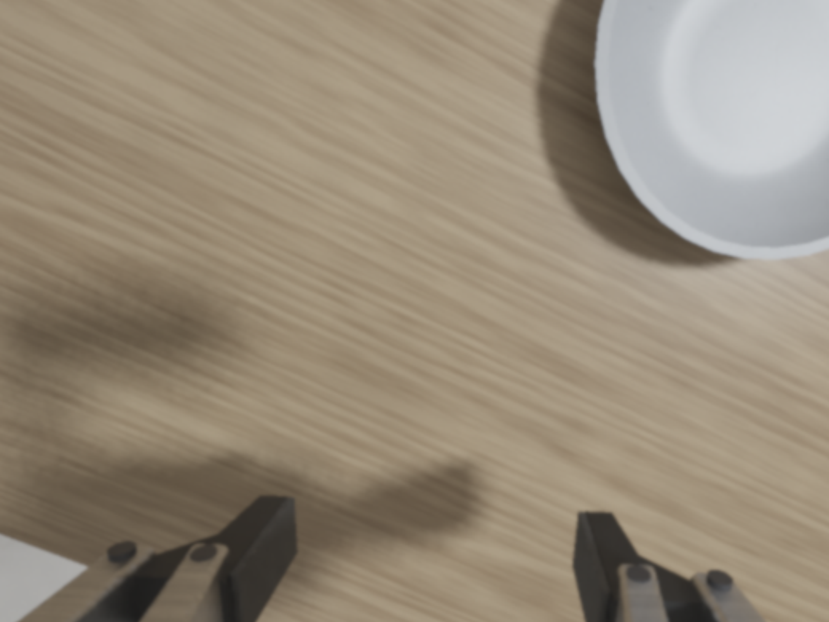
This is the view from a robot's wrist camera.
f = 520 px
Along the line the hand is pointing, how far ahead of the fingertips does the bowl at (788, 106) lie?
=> It's 5 cm.
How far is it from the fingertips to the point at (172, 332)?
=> roughly 11 cm
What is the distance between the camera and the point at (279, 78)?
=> The camera is 15 cm from the point at (279, 78).
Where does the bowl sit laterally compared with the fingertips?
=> About 10 cm right, I think.
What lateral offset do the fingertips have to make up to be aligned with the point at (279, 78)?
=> 5 cm left.
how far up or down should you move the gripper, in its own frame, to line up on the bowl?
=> 10 cm up in the wrist view.
